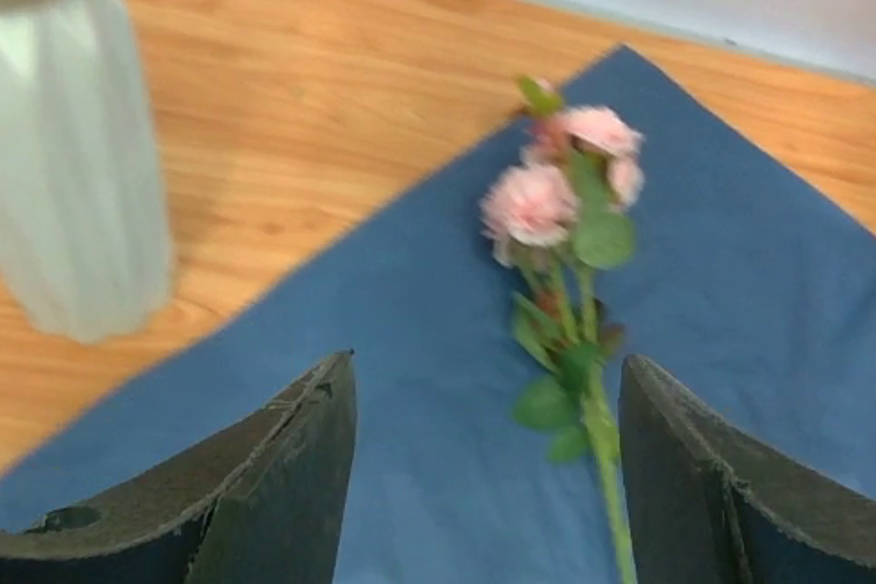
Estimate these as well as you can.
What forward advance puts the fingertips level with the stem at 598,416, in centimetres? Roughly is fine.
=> About 14 centimetres
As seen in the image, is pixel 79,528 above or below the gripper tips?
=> Below
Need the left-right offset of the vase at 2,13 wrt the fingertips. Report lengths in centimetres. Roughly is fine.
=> Left: 15 centimetres
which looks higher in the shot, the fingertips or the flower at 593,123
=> The flower at 593,123
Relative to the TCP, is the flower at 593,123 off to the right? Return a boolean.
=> True
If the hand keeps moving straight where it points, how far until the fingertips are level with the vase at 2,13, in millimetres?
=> About 133 millimetres
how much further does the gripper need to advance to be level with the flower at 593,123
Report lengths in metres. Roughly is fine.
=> About 0.30 metres
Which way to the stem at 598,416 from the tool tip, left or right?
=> Right
